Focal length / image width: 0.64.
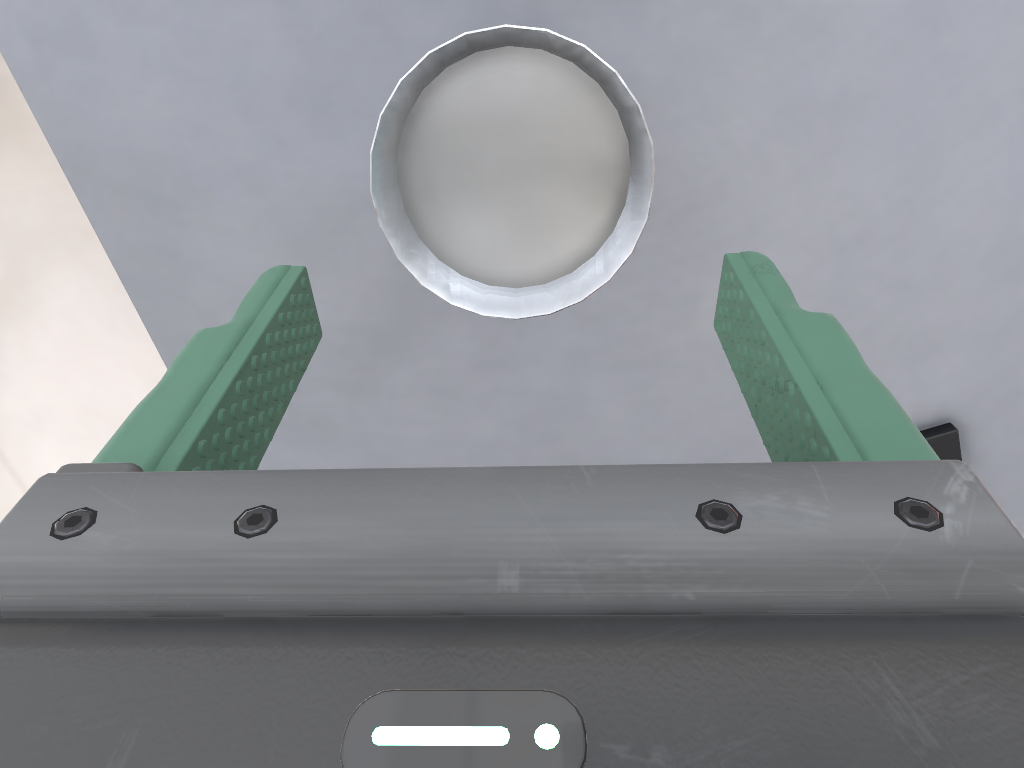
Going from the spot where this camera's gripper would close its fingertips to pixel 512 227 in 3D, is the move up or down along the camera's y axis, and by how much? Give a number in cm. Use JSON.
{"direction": "up", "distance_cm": 2.7}

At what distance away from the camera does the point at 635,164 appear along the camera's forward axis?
19.3 centimetres

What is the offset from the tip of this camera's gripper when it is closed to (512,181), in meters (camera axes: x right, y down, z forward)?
(0.000, -0.039, 0.037)

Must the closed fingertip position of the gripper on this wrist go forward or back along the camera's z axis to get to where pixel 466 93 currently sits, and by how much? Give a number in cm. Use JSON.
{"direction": "forward", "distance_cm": 2.6}

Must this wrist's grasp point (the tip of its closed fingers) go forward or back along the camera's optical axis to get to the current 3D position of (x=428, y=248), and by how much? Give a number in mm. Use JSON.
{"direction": "forward", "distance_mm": 48}

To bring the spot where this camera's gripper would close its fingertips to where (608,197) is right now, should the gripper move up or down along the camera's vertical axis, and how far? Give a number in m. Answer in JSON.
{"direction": "up", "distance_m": 0.035}

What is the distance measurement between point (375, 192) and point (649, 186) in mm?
77

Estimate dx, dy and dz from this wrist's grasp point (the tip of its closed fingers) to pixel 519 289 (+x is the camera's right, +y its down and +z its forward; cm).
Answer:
(0.2, -0.9, 5.2)

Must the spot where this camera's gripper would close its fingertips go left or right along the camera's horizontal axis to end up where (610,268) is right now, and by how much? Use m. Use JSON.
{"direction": "right", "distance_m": 0.029}

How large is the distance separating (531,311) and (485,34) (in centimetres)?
7.7

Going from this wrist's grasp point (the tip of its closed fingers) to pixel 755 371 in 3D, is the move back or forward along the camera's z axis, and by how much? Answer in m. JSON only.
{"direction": "back", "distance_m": 0.031}

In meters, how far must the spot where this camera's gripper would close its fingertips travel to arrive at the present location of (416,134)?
0.07

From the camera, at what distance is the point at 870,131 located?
279 millimetres

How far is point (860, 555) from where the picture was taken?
66 millimetres

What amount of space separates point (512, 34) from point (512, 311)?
7.6cm

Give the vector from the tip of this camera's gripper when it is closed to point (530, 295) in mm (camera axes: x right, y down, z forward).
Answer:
(5, -6, 49)

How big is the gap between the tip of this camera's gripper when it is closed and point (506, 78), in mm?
69

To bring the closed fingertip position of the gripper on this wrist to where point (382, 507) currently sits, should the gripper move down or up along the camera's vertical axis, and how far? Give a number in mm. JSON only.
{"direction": "down", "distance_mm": 35}

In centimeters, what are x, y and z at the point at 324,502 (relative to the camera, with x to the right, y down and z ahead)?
(-2.1, 1.3, 7.5)

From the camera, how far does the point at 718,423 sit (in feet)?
1.14
